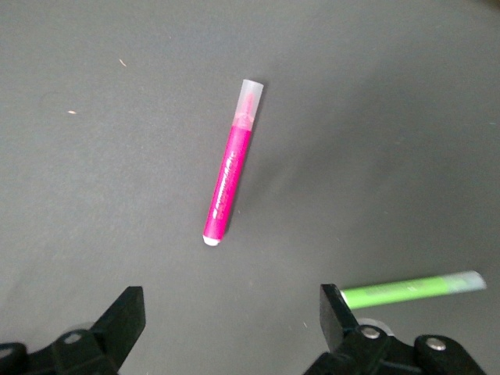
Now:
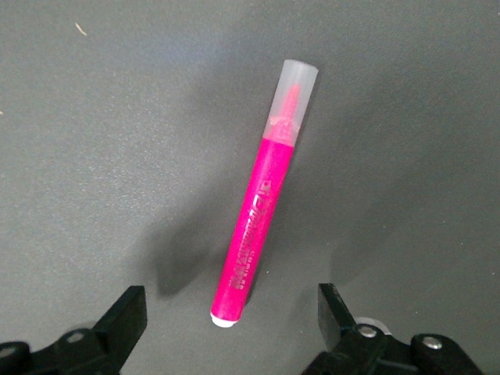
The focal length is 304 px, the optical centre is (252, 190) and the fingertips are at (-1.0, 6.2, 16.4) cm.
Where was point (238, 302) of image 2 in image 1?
[220, 227]
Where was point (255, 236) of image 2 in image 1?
[228, 185]
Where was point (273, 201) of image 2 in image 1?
[239, 164]
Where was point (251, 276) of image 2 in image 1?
[228, 211]
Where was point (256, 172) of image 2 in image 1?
[228, 146]
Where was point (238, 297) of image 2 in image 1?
[221, 224]
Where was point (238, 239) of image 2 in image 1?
[219, 187]
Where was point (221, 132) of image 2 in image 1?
[207, 123]
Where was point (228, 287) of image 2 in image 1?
[213, 217]
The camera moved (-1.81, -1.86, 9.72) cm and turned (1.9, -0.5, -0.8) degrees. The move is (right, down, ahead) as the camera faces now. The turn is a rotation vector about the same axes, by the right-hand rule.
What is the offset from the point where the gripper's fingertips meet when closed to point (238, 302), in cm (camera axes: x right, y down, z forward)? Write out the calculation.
Same point in image 1: (220, 227)
Lens distortion: small
With the camera's turn undone = (220, 227) rotated by (-1.9, 0.5, 0.8) degrees = (222, 237)
Disparity in y = 237 - 302 = -65 px
Pixels from centre = 237 - 190 = 47 px
Depth = (focal length × move down - pixels from centre × move ahead) / disparity = (304 × (-1.86) - 47 × 9.72) / (-65) = (-565.44 - 456.84) / (-65) = -1022.28 / (-65) = 15.7 cm
Right of the camera = (x - centre x) × depth / focal length = (238 - 252) × 15.7 / 304 = -0.7 cm
Down from the camera = (y - centre y) × depth / focal length = (302 - 190) × 15.7 / 304 = 5.8 cm
From the fingertips = (right, down, depth) - fingertips = (-0.7, 5.8, 15.7) - (-1.0, 6.2, 16.4) = (0.3, -0.4, -0.7) cm
If I closed now, would that point be between the fingertips? yes
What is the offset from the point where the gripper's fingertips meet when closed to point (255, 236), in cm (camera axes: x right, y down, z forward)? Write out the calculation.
Same point in image 1: (228, 185)
Lens distortion: small
With the camera's turn undone = (228, 185) rotated by (-1.9, 0.5, 0.8) degrees = (231, 195)
Disparity in y = 195 - 236 = -41 px
Pixels from centre = 195 - 190 = 5 px
Depth = (focal length × move down - pixels from centre × move ahead) / disparity = (304 × (-1.86) - 5 × 9.72) / (-41) = (-565.44 - 48.6) / (-41) = -614.04 / (-41) = 15.0 cm
Right of the camera = (x - centre x) × depth / focal length = (255 - 252) × 15.0 / 304 = 0.1 cm
Down from the camera = (y - centre y) × depth / focal length = (236 - 190) × 15.0 / 304 = 2.3 cm
From the fingertips = (right, down, depth) - fingertips = (0.1, 2.3, 15.0) - (-1.0, 6.2, 16.4) = (1.1, -3.9, -1.4) cm
If I closed now, would that point be between the fingertips? no
